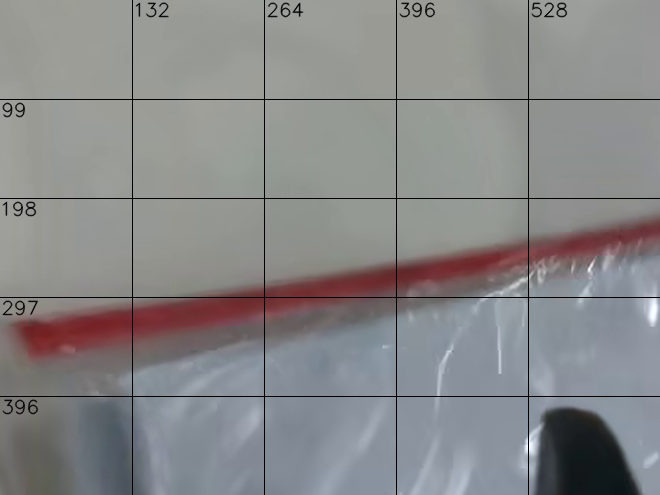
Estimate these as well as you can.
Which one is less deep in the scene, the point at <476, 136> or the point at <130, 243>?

The point at <130, 243>.

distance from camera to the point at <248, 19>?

0.334 meters.

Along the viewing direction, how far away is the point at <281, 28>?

0.341 meters.

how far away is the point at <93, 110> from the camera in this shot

0.288 meters.

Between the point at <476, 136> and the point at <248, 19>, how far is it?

0.105 meters.

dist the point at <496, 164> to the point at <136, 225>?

0.160 meters.

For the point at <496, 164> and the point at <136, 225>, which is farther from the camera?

The point at <496, 164>.

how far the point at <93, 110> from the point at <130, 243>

0.045 meters.

